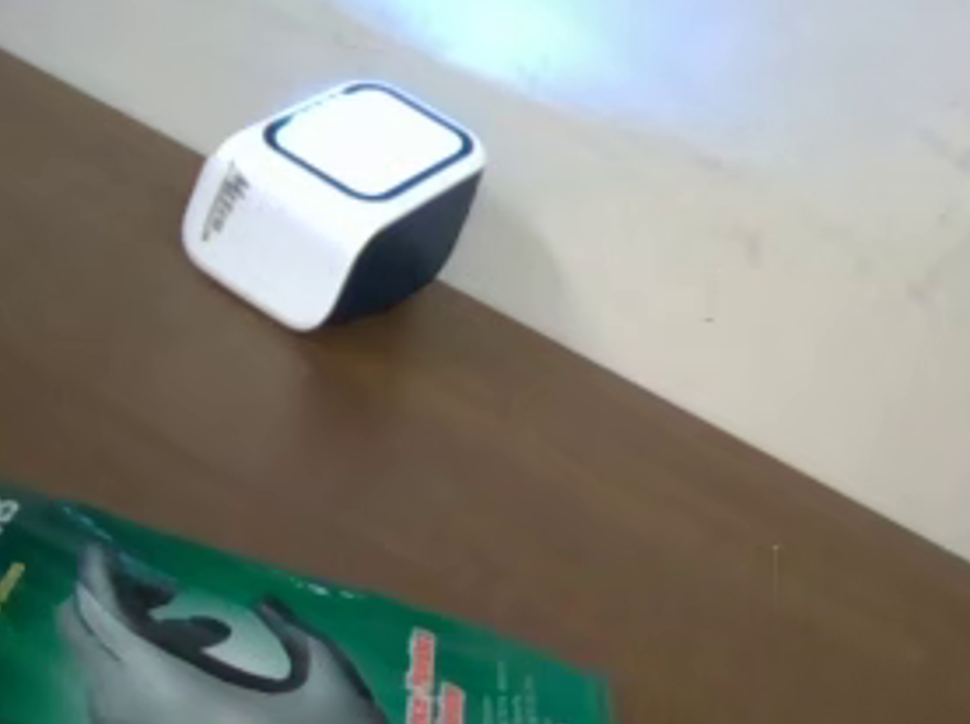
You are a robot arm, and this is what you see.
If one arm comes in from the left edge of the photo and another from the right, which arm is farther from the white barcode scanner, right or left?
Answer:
right
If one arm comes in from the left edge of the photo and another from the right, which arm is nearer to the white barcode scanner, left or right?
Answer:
left
